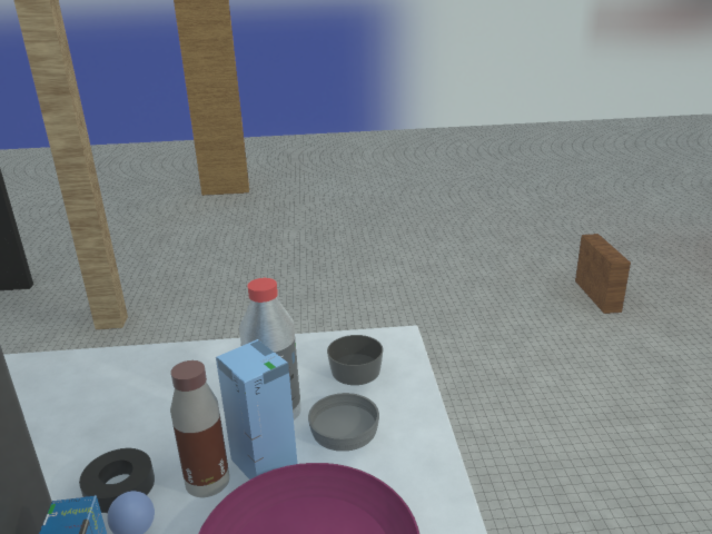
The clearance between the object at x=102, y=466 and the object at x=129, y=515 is 1.1 cm.
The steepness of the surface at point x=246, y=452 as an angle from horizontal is 90°.
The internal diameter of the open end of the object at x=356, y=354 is 6.6 cm.
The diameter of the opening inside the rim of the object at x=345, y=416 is 7.2 cm.
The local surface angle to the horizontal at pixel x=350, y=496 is 32°.
